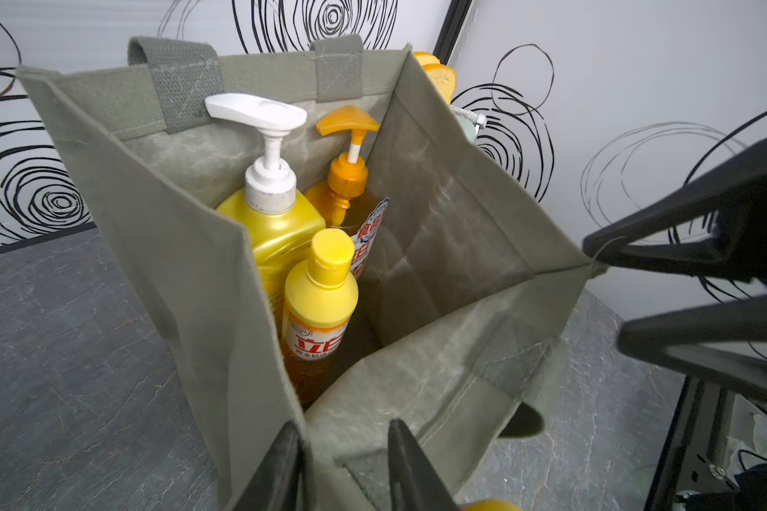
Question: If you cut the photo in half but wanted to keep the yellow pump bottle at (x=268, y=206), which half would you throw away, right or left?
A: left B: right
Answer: B

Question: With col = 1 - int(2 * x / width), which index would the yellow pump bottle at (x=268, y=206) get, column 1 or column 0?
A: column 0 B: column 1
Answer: B

